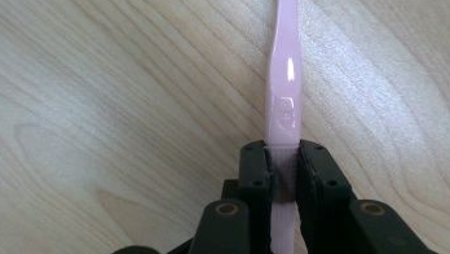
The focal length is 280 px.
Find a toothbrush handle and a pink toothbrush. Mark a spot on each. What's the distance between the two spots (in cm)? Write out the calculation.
Toothbrush handle: at (285, 82), depth: about 8.8 cm
Pink toothbrush: at (282, 115), depth: about 9.0 cm
Offset in the image plane: about 1.0 cm
Depth offset = 9.0 - 8.8 = 0.2 cm
Straight-line distance = sqrt(offset in the image plane^2 + depth offset^2) = sqrt(1.0^2 + 0.2^2) = 1.0 cm
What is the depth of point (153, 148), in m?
0.121
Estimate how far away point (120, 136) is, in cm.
12.0
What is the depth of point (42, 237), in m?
0.131
